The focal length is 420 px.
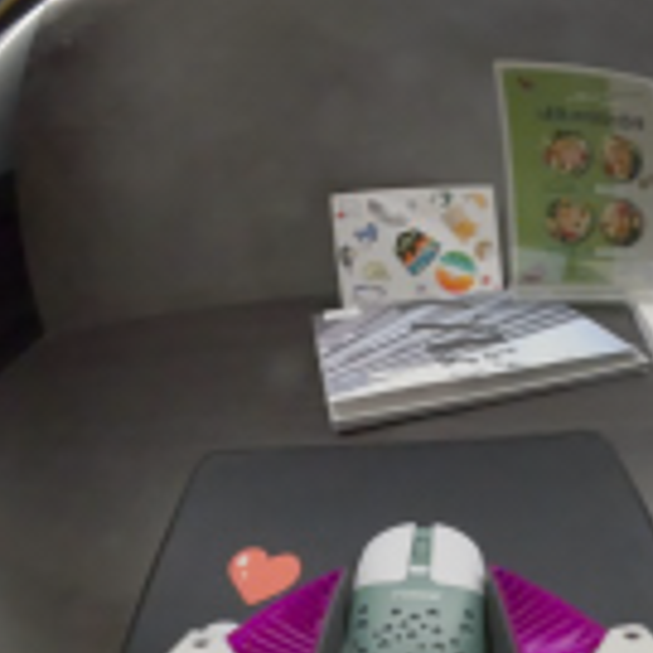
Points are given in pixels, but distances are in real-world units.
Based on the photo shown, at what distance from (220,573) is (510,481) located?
7.16 inches

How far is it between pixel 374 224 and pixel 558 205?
22.8cm

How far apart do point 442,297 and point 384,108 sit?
27.0cm

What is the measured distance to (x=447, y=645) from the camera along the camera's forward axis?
11.5 centimetres

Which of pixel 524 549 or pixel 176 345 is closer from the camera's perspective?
pixel 524 549

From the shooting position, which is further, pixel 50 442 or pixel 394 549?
pixel 50 442

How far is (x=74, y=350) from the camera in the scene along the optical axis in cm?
63.0

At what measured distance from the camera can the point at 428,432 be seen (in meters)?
0.294

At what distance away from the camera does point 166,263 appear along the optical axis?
66.1 centimetres

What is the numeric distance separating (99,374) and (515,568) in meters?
0.525

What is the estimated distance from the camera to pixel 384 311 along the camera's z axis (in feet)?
1.633

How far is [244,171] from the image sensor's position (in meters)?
0.582

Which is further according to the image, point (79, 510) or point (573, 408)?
point (573, 408)

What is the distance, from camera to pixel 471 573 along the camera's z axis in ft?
0.491

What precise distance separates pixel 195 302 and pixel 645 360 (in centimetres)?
63.0

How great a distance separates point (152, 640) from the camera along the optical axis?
15.8 cm

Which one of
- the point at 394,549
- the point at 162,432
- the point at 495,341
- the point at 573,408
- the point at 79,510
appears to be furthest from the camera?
the point at 495,341

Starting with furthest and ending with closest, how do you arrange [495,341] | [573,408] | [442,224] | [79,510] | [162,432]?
[442,224] → [495,341] → [162,432] → [573,408] → [79,510]

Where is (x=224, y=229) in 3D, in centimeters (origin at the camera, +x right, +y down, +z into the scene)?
(-15.7, -15.0, 62.3)

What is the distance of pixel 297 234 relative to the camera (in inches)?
23.79

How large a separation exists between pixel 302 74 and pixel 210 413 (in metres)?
0.456

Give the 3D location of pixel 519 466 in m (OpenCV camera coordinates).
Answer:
(0.122, 0.087, 0.239)

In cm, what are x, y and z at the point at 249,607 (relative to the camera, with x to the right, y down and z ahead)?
(-4.5, 13.5, 17.6)
